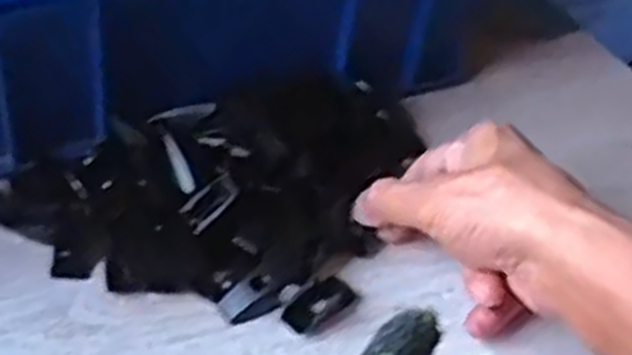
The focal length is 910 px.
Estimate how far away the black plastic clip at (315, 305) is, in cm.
43.6
